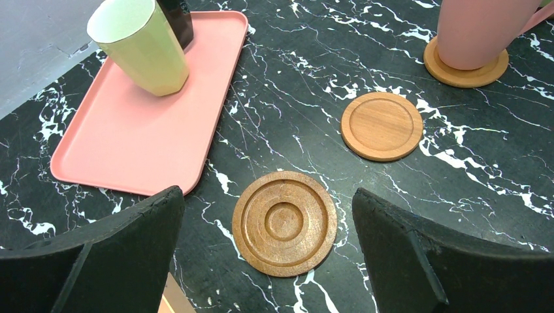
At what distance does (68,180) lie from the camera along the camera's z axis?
362 millimetres

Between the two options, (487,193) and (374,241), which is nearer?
(374,241)

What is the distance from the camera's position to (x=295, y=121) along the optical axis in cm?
34.9

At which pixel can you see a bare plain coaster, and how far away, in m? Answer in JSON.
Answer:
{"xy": [382, 125], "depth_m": 0.320}

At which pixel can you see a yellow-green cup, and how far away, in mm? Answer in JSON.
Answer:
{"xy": [140, 46], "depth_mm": 312}

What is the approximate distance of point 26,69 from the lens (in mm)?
450

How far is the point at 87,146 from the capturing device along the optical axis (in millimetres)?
389

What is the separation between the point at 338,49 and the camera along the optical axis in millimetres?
385

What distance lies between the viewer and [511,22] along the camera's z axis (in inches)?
9.96

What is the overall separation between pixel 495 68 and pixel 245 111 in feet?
0.987

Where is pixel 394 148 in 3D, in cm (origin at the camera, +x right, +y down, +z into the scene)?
(13.4, -1.2, 30.6)

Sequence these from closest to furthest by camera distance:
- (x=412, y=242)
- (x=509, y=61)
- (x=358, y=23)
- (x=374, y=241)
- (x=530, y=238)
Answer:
1. (x=412, y=242)
2. (x=374, y=241)
3. (x=530, y=238)
4. (x=509, y=61)
5. (x=358, y=23)

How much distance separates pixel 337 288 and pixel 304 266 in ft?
0.121

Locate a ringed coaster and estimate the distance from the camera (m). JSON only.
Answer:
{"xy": [283, 223], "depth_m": 0.295}

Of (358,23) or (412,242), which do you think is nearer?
(412,242)

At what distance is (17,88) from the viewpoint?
45.5 centimetres

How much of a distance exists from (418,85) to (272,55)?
0.647 ft

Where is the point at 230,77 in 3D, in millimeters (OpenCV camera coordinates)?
(-57, -112, 384)

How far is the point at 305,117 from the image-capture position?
0.350m

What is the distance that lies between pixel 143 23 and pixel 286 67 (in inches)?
7.17
